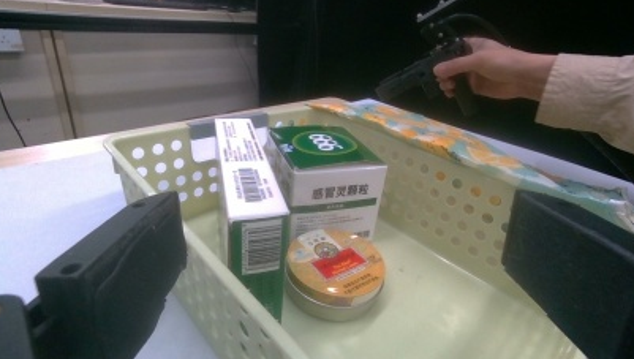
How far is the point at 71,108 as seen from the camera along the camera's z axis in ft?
4.318

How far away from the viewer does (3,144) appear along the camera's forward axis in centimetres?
119.4

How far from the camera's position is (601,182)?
50.3 centimetres

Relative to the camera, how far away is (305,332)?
215 mm

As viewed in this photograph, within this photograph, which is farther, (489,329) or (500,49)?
(500,49)

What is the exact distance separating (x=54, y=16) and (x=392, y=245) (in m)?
1.051

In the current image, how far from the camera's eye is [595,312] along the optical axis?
0.068 meters

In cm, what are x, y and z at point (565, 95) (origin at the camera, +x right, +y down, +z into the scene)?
(30.4, -10.3, 42.4)

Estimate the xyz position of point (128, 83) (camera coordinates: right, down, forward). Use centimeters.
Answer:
(-80.2, -41.1, 144.0)

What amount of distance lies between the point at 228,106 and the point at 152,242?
75.02 inches

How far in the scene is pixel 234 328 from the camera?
158mm

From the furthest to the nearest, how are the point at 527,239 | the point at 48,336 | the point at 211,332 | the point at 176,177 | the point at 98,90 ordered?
the point at 98,90 > the point at 176,177 > the point at 211,332 > the point at 527,239 > the point at 48,336

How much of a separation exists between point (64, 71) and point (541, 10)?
59.54 inches

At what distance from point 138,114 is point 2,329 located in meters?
1.687

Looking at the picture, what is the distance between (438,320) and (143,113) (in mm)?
1615

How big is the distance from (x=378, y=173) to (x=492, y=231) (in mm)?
96

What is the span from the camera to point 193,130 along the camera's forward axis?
28.2 centimetres

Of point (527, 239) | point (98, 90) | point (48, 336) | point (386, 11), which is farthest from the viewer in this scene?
point (98, 90)

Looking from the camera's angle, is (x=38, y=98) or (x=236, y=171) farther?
(x=38, y=98)

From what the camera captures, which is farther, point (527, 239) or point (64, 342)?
point (527, 239)

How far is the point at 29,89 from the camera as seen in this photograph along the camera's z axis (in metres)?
1.191

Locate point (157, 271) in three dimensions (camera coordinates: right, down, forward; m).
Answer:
(-0.036, 0.021, 0.076)

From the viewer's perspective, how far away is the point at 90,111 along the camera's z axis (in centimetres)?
137.0
